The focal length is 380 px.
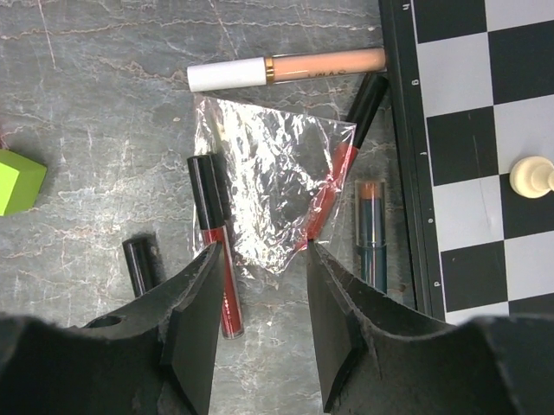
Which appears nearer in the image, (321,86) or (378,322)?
(378,322)

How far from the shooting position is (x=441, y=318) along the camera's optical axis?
20.7 centimetres

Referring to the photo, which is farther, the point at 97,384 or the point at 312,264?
the point at 312,264

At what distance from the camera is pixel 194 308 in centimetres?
8.7

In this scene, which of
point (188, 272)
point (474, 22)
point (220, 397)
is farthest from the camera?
point (220, 397)

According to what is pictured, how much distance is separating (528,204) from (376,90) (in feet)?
0.331

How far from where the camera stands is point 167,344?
0.065 metres

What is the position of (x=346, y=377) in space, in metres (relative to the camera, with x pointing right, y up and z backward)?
(0.014, -0.033, -0.073)

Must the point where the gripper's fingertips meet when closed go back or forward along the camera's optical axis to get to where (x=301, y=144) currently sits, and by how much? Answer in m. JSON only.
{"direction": "forward", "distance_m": 0.058}

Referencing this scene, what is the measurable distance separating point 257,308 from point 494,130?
0.160 m

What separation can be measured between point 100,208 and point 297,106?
4.81 inches

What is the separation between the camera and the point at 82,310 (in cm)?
21.4

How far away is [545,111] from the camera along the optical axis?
192mm

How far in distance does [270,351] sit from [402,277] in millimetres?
91

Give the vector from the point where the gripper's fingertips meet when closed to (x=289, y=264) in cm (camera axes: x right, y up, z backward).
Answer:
(1.2, -1.6, -6.8)

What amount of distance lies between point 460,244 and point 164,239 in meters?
0.162

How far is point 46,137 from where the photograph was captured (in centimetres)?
19.7

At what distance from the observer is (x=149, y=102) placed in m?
0.198

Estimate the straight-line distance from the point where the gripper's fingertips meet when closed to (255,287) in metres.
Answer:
0.076

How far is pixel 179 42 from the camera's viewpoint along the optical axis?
7.66 inches

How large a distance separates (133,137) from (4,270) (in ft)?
0.350

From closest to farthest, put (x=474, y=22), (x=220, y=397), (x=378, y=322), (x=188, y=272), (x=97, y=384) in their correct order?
(x=97, y=384)
(x=378, y=322)
(x=188, y=272)
(x=474, y=22)
(x=220, y=397)

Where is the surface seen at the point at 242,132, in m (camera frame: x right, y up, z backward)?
(-0.019, 0.041, -0.203)

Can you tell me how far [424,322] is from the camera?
0.074m

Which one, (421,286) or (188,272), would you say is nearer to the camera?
(188,272)

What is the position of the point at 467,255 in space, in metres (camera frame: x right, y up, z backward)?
(0.102, -0.026, -0.202)

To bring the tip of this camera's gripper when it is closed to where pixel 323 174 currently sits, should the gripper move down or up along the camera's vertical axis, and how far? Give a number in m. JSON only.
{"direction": "up", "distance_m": 0.036}
